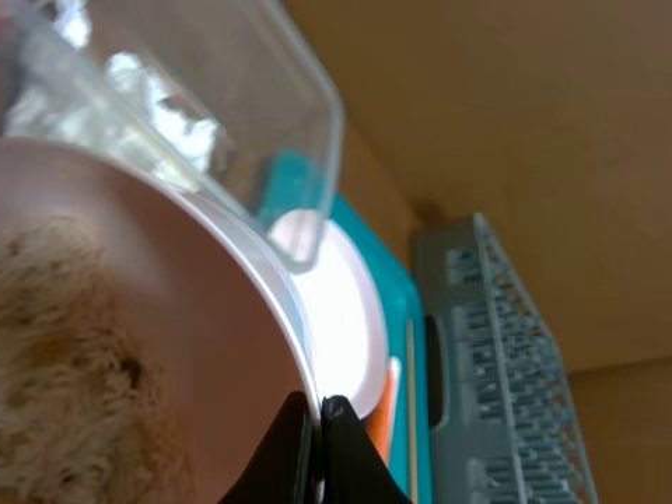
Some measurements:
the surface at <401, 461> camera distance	0.457 m
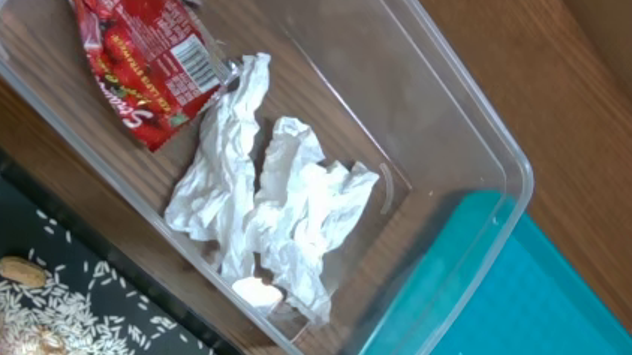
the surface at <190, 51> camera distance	0.281 m
